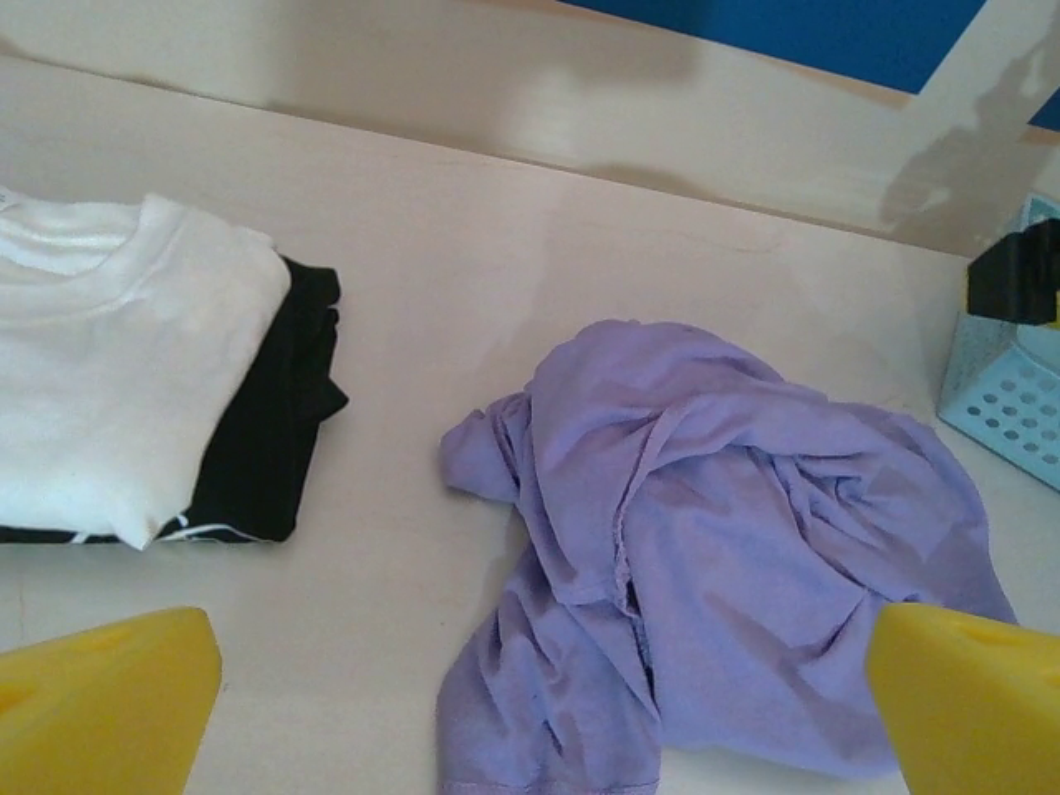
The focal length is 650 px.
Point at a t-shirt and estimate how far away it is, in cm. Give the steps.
Position in the image: (729, 549)
Edge pixels: (727, 342), (727, 747)
Span in the image = 747 − 342 = 405 px
True span ≈ 18.5 cm
Distance = focal length × true span ÷ span in the image = 650 × 18.5 ÷ 405 = 29.7 cm
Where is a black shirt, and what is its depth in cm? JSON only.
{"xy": [274, 423], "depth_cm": 29.4}
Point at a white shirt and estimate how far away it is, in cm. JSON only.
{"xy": [116, 381], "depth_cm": 26.3}
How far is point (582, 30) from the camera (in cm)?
49.4
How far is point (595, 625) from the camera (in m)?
0.277
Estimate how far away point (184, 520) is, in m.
0.275
